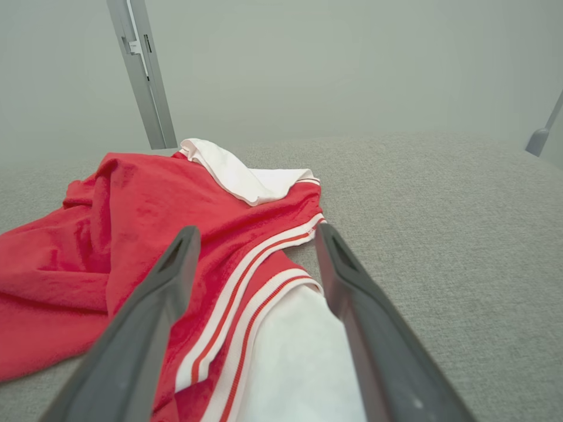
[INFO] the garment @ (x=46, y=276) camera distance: 6.6 inches
